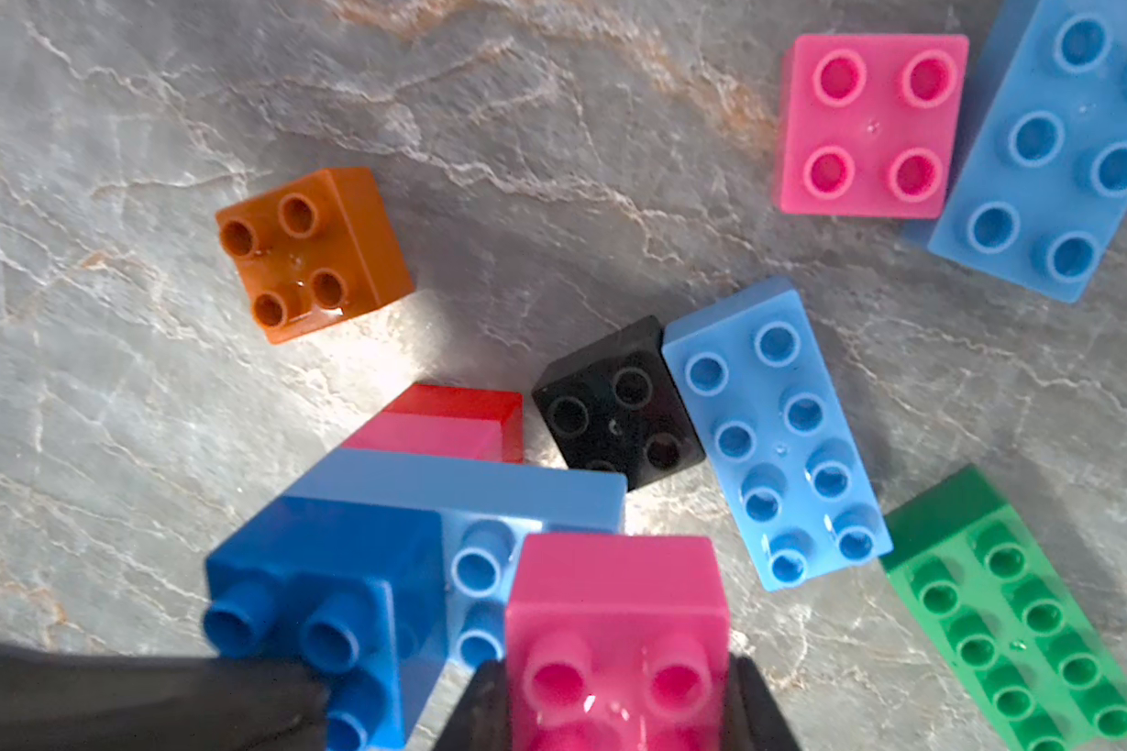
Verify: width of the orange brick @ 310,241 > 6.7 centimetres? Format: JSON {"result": false}
